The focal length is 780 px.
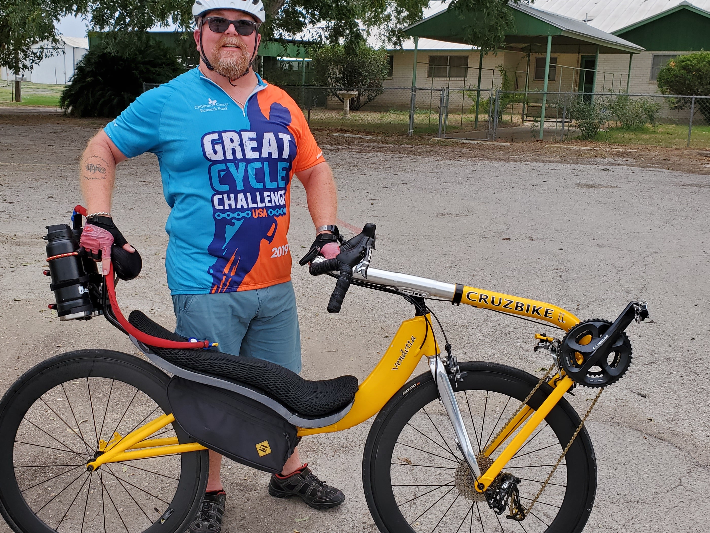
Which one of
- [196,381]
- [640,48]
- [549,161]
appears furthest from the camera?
[640,48]

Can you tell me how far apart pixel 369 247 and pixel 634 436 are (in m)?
2.06

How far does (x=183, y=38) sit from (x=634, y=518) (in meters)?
16.2

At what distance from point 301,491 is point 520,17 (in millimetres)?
19735

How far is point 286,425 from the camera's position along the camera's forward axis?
2.72 meters

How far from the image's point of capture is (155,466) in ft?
11.2

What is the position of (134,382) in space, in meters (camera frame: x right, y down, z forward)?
(-0.76, 0.40, 2.66)

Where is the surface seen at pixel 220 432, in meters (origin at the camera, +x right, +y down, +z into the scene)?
(-0.46, 0.57, 2.68)

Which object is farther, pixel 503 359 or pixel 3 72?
pixel 3 72

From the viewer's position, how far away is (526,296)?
607cm

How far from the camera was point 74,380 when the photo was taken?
2698mm

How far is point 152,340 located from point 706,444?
2717 millimetres

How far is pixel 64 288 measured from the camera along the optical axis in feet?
8.21

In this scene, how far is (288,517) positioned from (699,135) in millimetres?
22491

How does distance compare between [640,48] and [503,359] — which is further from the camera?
[640,48]

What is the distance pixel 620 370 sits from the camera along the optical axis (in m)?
2.52

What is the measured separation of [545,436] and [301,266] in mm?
3762

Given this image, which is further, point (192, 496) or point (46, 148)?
point (46, 148)

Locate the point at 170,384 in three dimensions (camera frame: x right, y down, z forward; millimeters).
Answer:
(-631, 402, 2666)

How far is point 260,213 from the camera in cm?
286

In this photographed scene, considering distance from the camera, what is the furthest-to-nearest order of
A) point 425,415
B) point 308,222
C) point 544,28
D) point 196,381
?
point 544,28, point 308,222, point 425,415, point 196,381

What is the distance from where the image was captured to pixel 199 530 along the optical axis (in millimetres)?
2929

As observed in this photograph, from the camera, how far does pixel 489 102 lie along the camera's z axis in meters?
23.6
